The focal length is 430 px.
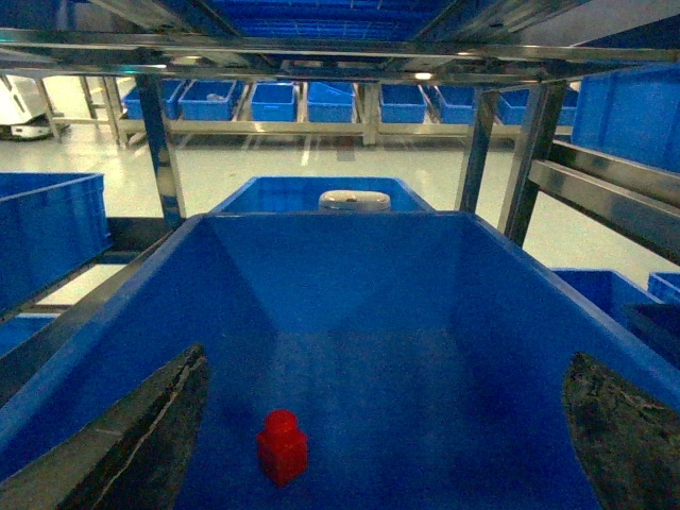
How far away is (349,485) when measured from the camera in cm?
36.5

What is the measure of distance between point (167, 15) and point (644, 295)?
3.956 ft

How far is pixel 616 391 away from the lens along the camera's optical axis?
0.083 m

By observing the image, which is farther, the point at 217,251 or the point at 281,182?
the point at 281,182

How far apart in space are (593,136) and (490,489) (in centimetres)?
80.9

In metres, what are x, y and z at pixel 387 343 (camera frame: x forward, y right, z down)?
(0.562, 0.052, 0.107)

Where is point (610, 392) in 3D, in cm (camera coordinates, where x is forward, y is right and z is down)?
(8.3, 5.2, 2.5)

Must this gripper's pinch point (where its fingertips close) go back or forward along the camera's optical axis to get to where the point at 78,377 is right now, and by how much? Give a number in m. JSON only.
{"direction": "forward", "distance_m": 0.140}

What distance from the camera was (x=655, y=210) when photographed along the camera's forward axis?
1.781 feet

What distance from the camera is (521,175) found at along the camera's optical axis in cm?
88.2

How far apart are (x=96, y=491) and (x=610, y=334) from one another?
0.982ft

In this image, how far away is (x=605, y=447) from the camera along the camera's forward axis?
8.4 cm

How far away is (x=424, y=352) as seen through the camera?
54.7cm

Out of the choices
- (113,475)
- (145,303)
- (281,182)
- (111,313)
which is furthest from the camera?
(281,182)

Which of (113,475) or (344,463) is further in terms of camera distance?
(344,463)

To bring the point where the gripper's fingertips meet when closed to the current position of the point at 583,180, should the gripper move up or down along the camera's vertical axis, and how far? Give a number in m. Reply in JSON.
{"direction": "up", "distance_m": 0.161}

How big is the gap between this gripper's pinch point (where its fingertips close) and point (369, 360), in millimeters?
439

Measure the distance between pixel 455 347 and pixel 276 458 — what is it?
0.968 feet

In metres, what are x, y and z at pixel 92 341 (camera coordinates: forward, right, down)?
(0.260, -0.157, 0.048)

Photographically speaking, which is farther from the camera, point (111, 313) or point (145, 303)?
point (145, 303)

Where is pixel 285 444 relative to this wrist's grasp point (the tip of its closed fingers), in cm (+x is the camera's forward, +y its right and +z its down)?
(24.2, -6.0, 12.4)

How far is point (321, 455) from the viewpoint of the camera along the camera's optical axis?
0.392 m

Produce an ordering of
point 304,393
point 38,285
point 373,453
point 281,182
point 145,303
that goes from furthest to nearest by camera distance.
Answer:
point 281,182, point 38,285, point 304,393, point 373,453, point 145,303

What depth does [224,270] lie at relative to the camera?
53.7 cm

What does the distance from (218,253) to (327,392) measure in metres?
0.217

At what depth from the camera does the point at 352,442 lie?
40.8 cm

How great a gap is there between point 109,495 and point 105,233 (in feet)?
3.330
